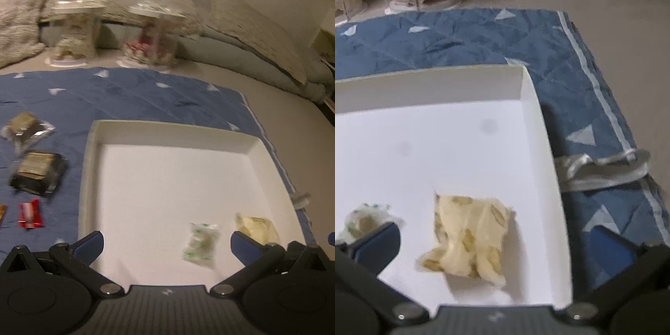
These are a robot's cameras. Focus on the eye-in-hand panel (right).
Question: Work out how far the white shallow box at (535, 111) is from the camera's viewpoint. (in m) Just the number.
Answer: 0.297

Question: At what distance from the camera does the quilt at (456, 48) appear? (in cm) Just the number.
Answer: 45.8

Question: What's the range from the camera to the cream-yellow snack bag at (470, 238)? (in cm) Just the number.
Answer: 22.5

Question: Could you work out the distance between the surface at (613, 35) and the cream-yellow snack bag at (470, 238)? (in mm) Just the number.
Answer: 532

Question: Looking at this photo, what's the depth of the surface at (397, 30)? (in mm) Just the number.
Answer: 494

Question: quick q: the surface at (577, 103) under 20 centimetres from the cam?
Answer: No.

